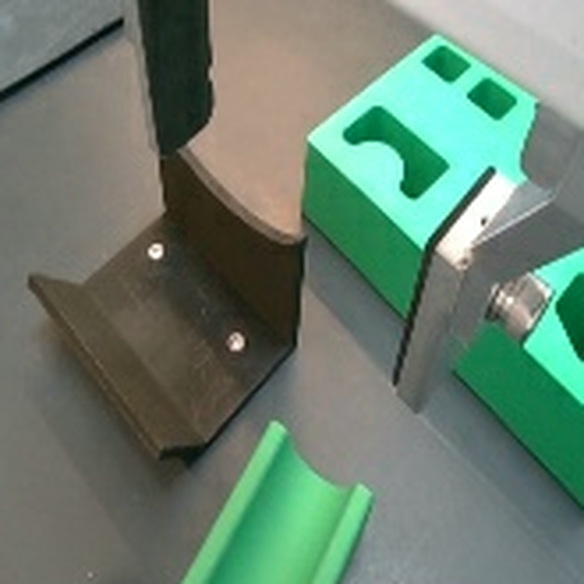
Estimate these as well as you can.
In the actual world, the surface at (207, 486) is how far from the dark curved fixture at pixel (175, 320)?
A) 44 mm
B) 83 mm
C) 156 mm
B) 83 mm
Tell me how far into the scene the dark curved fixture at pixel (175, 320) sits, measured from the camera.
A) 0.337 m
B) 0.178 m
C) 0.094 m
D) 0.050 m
A) 0.337 m
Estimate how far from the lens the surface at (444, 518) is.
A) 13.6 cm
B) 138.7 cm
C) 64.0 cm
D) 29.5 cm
D) 29.5 cm
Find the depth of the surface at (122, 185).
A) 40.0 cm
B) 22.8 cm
A) 40.0 cm
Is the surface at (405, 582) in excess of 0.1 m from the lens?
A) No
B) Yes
B) Yes
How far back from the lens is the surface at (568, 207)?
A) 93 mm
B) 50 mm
A) 93 mm
